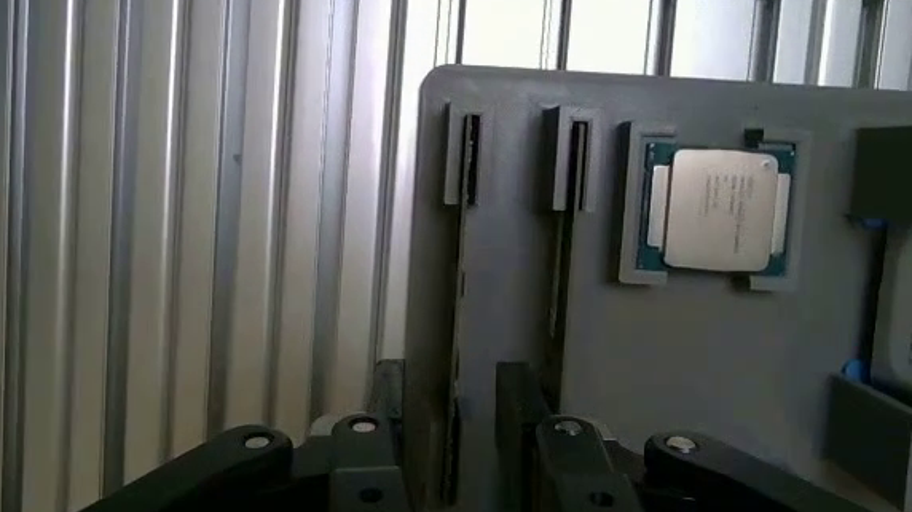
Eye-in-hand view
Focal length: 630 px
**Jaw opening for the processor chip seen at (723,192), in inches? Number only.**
1.5

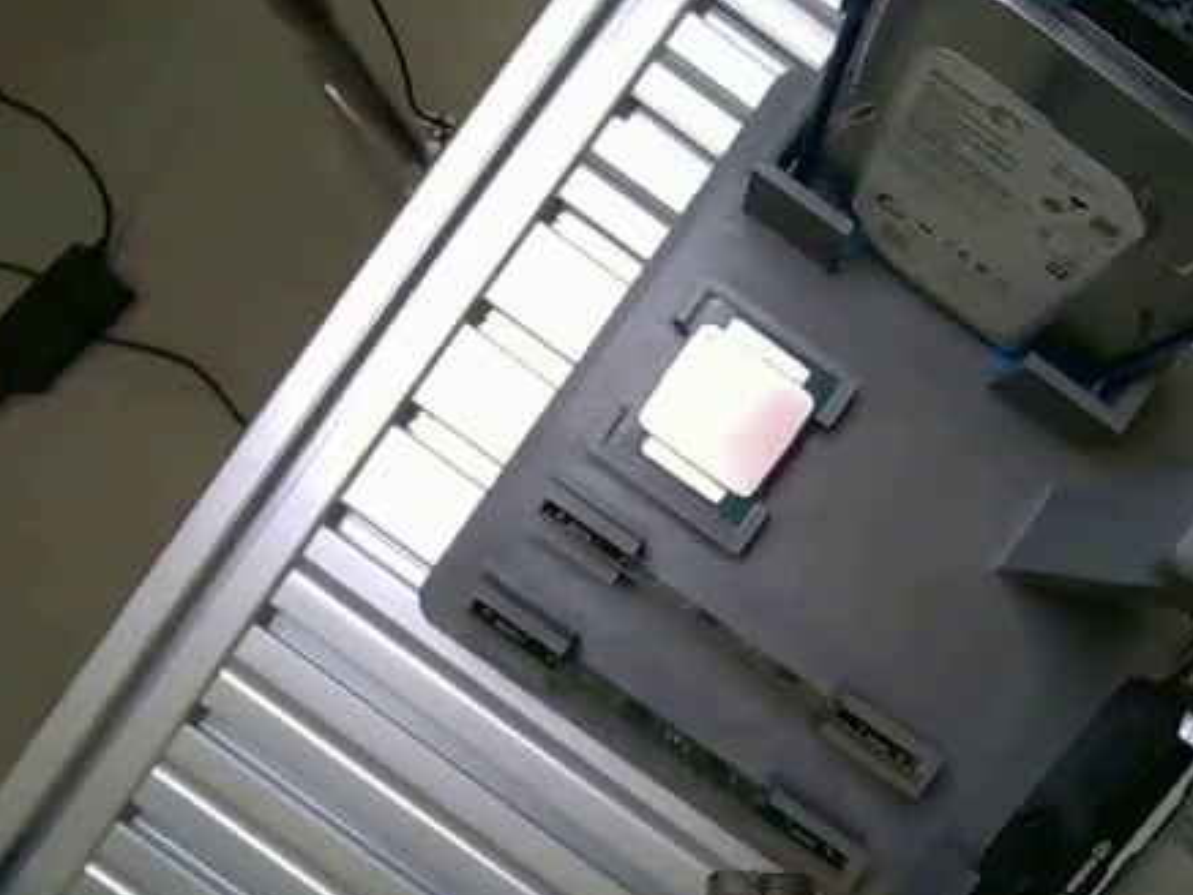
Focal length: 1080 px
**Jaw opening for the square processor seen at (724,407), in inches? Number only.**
1.7

